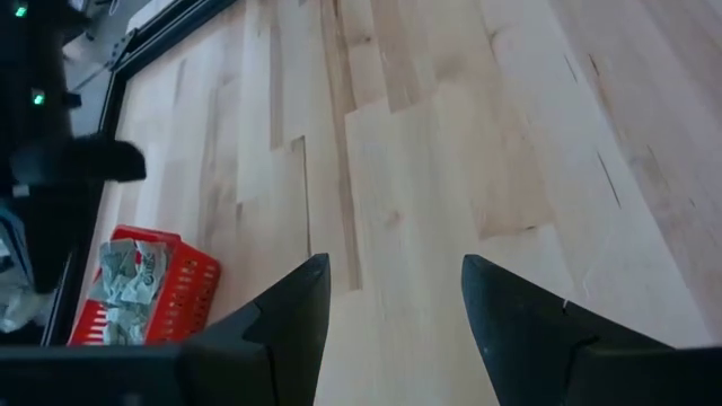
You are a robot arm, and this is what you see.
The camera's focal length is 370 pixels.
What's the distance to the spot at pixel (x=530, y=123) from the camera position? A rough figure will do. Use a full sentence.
The range from the camera to the spot at pixel (x=530, y=123) is 239 millimetres.
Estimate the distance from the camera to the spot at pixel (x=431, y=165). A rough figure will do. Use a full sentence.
Relative to the camera, the spot at pixel (x=431, y=165) sits at a depth of 266 millimetres.
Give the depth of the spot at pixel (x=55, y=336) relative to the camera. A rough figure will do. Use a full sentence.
The spot at pixel (x=55, y=336) has a depth from the camera of 422 millimetres.
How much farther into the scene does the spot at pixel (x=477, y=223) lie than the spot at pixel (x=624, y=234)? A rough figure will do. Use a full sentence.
The depth gap between the spot at pixel (x=624, y=234) and the farther spot at pixel (x=477, y=223) is 41 millimetres.
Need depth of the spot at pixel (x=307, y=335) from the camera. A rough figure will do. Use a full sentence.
Measured from the camera, the spot at pixel (x=307, y=335) is 78 millimetres away.
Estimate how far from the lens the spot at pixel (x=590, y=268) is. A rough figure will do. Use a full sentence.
The distance between the lens and the spot at pixel (x=590, y=268) is 196 millimetres.
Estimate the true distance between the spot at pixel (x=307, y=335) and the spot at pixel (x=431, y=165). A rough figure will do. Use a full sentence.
As the crow flies, the spot at pixel (x=307, y=335) to the spot at pixel (x=431, y=165) is 206 millimetres.
